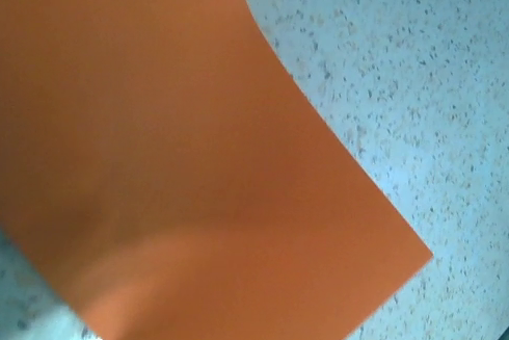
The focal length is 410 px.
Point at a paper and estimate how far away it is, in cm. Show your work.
Pixel: (167, 181)
Opposite edges: (29, 259), (276, 56)
Size in pixels = √((276 - 29)² + (259 - 56)²) = 320 px
True size ≈ 9.6 cm
Distance = focal length × true size / size in pixels = 410 × 9.6 / 320 = 12.3 cm
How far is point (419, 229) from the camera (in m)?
0.217
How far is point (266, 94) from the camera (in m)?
0.136
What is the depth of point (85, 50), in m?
0.101
